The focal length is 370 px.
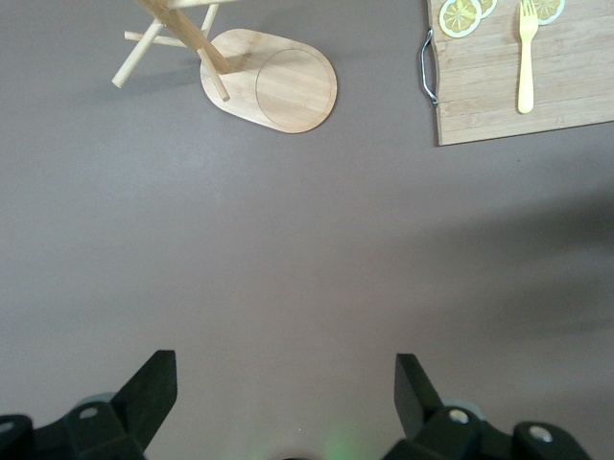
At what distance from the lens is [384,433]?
700 millimetres

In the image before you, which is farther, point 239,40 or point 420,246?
point 420,246

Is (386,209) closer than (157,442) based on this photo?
Yes

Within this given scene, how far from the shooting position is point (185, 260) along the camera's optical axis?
648 mm

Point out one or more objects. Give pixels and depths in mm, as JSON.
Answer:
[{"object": "board", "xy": [566, 91], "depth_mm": 568}, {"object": "rack", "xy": [274, 82], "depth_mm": 582}]

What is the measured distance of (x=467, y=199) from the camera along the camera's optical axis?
0.618 metres

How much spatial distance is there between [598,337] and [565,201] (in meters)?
0.257

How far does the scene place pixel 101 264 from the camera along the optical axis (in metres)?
0.652

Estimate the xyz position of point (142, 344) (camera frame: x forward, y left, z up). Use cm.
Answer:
(67.8, 30.7, -20.3)

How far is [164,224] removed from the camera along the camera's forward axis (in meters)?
0.637

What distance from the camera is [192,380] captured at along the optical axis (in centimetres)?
69.0

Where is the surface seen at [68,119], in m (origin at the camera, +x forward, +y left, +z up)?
(0.608, 0.399, 0.190)

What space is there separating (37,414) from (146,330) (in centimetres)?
28.6

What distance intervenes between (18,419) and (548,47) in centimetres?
71.6

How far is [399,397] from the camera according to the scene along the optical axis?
14.4 cm

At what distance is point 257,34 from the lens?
0.569m

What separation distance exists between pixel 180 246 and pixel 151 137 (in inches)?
7.42

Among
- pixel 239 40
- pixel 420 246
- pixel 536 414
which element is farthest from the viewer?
pixel 536 414
